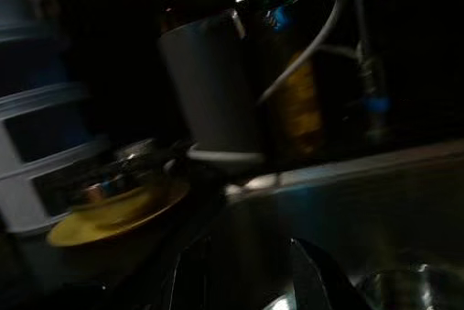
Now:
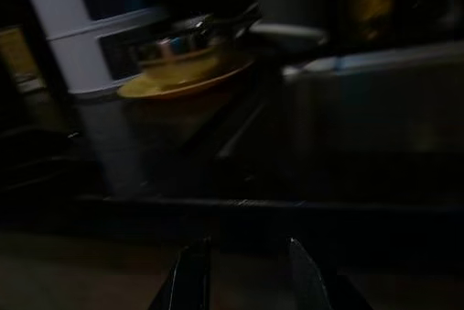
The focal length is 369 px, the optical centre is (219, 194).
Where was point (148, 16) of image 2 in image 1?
[84, 151]
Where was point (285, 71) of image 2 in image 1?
[228, 191]
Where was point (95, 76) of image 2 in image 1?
[31, 215]
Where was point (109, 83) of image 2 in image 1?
[46, 221]
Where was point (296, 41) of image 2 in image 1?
[232, 164]
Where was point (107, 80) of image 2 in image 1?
[44, 217]
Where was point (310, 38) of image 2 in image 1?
[246, 160]
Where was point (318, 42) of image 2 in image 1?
[255, 164]
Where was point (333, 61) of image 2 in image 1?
[273, 178]
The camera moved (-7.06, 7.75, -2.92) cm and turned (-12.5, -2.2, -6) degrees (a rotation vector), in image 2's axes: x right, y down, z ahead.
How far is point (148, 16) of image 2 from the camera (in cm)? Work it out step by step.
In image 1: (84, 151)
Lens distortion: small
Without the rotation = (84, 151) rotated by (12.5, 2.2, 6) degrees = (103, 53)
Disparity in x = 103 − 148 = -45 px
Pixels from centre = 103 − 219 = -116 px
Depth = (focal length × move right − pixels from centre × move ahead) ÷ disparity = (369 × (-7.06) − (-116) × (-2.92)) ÷ (-45) = (-2605.14 − 338.72) ÷ (-45) = -2943.86 ÷ (-45) = 65.4 cm
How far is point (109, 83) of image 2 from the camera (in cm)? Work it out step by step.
In image 1: (46, 221)
Lens distortion: small
Without the rotation = (46, 221) rotated by (12.5, 2.2, 6) degrees = (63, 123)
Disparity in x = 63 − 109 = -46 px
Pixels from centre = 63 − 219 = -156 px
Depth = (focal length × move right − pixels from centre × move ahead) ÷ disparity = (369 × (-7.06) − (-156) × (-2.92)) ÷ (-46) = (-2605.14 − 455.52) ÷ (-46) = -3060.66 ÷ (-46) = 66.5 cm
